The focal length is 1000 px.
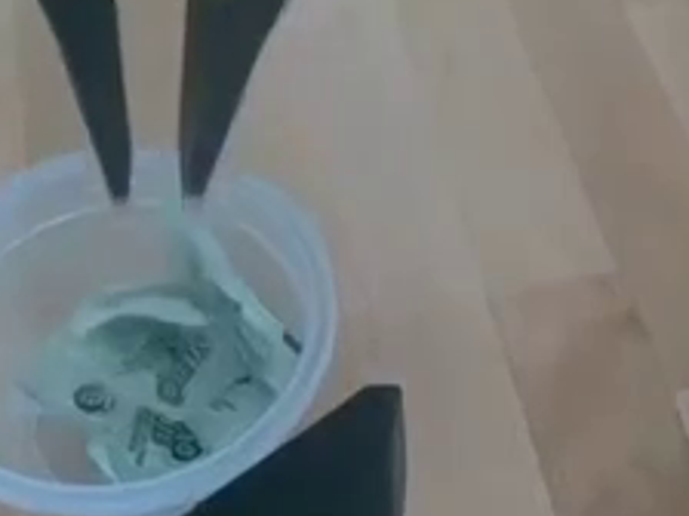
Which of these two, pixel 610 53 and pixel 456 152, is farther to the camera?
pixel 610 53

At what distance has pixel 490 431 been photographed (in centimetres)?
29.1

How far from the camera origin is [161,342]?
288mm

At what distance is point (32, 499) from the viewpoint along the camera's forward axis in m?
0.223

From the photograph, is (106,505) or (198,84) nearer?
(106,505)

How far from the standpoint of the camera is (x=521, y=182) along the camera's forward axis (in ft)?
1.149

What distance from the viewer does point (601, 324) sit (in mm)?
314

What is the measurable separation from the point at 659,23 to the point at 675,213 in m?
0.104

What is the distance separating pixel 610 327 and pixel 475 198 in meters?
0.067

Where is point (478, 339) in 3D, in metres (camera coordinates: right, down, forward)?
(0.043, 0.026, 0.310)

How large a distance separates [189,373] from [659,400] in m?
0.141

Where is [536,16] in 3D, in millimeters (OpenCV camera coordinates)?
(80, -99, 405)

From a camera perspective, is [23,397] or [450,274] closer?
[23,397]

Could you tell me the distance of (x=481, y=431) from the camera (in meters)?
0.291

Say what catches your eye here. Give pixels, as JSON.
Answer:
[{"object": "clear plastic cup", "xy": [112, 360]}]

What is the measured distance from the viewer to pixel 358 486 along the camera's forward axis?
80 mm

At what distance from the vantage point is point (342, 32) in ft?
1.294

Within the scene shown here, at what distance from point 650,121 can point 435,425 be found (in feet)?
0.515
